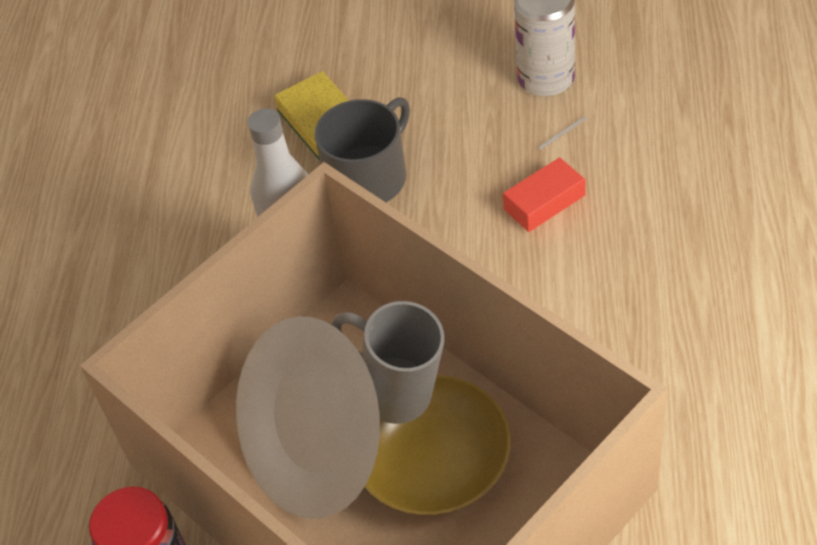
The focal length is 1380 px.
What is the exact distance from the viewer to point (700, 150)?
1499 mm

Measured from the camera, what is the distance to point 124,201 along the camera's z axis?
1533 millimetres

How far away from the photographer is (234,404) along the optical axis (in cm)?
135.1

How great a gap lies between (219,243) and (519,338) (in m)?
0.402

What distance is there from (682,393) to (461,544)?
26.1 centimetres

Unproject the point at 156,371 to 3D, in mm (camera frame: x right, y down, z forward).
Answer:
(-231, 91, 1263)

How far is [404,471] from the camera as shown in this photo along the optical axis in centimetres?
128.3

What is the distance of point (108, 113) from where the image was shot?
5.318 feet

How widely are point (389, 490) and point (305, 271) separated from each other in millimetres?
242

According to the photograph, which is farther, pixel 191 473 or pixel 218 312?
pixel 218 312

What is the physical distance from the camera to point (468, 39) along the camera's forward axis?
1.640m

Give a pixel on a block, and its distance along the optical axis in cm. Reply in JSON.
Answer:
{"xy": [544, 194], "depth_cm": 144.4}

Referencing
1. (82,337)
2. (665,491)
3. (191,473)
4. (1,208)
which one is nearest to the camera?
(191,473)

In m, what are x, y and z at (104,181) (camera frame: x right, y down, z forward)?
(-0.343, -0.102, 1.554)

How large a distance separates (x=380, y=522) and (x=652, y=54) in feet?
2.179

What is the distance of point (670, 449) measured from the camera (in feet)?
4.196

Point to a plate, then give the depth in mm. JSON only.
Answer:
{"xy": [307, 417], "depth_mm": 1266}

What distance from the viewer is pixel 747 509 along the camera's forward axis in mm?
1234

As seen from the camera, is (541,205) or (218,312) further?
(541,205)
